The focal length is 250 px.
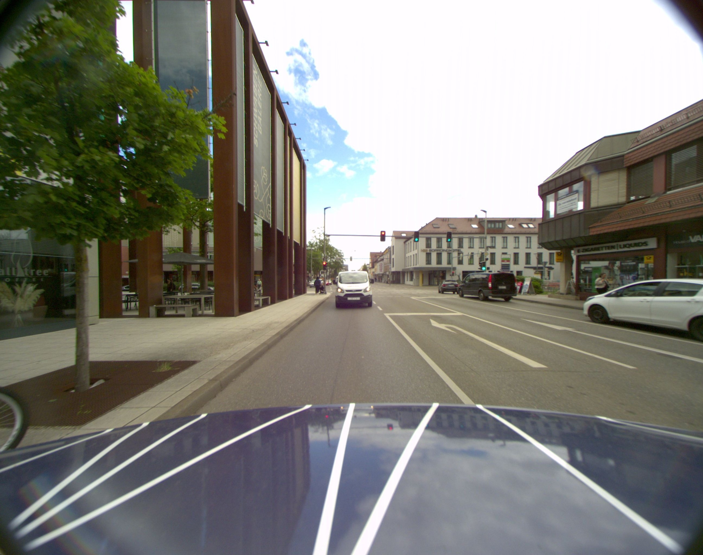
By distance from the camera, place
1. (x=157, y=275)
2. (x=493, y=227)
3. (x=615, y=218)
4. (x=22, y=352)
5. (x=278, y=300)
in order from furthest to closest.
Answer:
(x=493, y=227) > (x=278, y=300) > (x=615, y=218) > (x=157, y=275) > (x=22, y=352)

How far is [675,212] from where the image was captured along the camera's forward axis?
31.5 feet

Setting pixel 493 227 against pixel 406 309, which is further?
pixel 493 227

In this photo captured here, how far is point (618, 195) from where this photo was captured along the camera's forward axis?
1239cm

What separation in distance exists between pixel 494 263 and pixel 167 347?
54301 millimetres

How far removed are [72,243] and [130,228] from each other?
1.04m

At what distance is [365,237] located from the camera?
24.3m

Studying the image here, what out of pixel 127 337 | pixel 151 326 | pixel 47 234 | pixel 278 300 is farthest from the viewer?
pixel 278 300

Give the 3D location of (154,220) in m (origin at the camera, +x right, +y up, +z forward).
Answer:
(-3.22, 0.98, 4.01)

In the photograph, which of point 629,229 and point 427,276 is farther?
point 427,276

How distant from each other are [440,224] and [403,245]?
11.7 m

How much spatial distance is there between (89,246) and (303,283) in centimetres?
1982

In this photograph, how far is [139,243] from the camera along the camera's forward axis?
4123 mm

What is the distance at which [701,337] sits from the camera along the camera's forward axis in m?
5.73

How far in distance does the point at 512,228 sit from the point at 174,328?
5801 centimetres

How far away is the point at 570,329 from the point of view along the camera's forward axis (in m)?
8.07

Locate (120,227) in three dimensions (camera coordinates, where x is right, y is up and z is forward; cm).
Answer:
(-335, 76, 355)

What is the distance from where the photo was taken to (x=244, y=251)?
10649 mm

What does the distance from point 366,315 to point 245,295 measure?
537 cm

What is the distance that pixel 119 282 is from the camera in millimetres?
9751

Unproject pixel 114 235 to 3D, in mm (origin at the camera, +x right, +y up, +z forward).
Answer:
(-3551, 662, 3682)

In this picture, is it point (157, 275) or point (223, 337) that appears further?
point (157, 275)

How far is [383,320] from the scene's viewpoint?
9.80m
